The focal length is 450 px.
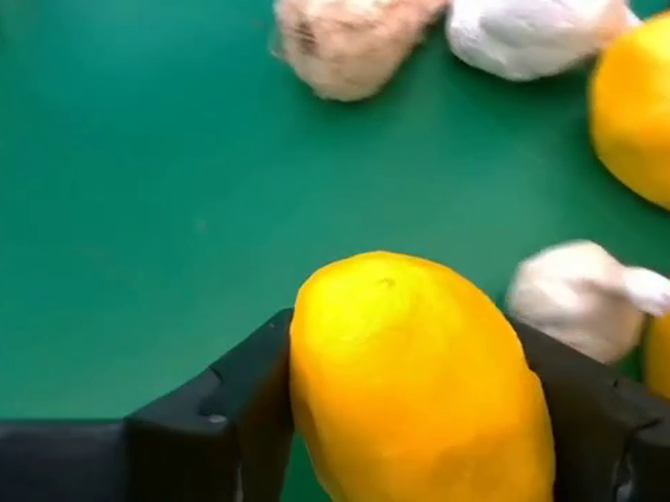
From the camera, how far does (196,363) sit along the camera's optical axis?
0.403 feet

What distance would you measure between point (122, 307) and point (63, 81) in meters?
0.09

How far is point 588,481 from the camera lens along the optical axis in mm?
61

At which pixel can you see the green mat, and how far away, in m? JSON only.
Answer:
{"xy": [102, 209], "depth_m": 0.141}

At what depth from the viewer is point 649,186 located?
0.415 ft

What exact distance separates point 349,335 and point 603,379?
4.1 centimetres

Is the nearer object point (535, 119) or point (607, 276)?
point (607, 276)

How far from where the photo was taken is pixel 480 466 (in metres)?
0.07

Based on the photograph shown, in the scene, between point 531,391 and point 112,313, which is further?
point 112,313

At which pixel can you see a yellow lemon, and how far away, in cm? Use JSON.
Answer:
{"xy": [416, 377], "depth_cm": 7.2}

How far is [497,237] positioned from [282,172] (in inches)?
2.75

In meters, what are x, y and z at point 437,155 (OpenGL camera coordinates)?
(0.033, 0.031, -0.146)

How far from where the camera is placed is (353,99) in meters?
0.14

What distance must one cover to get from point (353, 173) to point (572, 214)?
6.9cm

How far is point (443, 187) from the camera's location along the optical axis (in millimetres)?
143

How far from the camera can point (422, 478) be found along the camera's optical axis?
2.69 inches

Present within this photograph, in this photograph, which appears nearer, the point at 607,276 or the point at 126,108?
the point at 607,276

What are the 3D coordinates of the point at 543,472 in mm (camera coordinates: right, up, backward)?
(33, -35, -70)

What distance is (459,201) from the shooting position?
0.14 metres
